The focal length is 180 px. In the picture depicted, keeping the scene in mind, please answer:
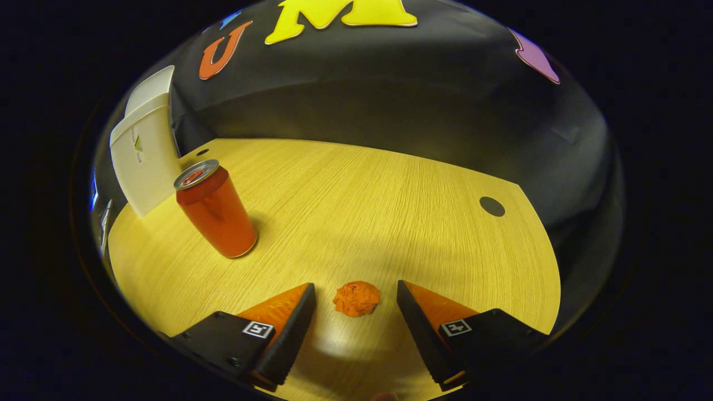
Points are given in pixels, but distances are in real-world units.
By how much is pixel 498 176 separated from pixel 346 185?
1.267ft

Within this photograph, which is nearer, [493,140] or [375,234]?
[375,234]

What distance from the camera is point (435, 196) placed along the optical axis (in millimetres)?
274

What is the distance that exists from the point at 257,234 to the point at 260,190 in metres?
0.112

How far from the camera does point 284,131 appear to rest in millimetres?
431

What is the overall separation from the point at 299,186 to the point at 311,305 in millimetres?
214

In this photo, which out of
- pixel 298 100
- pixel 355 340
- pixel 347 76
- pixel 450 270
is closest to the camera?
pixel 355 340

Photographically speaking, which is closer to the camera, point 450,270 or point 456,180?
point 450,270

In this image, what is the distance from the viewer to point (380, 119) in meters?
0.340

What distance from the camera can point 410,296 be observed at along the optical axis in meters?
0.116

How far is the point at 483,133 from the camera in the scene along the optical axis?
279mm

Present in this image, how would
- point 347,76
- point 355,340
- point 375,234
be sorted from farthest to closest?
point 347,76
point 375,234
point 355,340

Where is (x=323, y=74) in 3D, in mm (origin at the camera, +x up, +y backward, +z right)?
(315, -273, -72)

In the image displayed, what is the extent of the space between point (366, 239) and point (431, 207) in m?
0.120

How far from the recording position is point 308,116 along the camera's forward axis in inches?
14.82

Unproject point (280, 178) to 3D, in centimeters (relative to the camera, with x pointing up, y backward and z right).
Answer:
(5.7, -30.3, -14.2)

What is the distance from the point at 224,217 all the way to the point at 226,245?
42 mm

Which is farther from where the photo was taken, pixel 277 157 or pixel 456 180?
pixel 277 157

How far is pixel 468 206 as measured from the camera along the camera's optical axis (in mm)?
256

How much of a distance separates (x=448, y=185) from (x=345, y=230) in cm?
22.0

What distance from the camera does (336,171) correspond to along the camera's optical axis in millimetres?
323

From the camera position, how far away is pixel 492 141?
28.1 centimetres

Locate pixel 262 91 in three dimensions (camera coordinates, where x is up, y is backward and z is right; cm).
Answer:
(34.3, -32.5, -25.2)
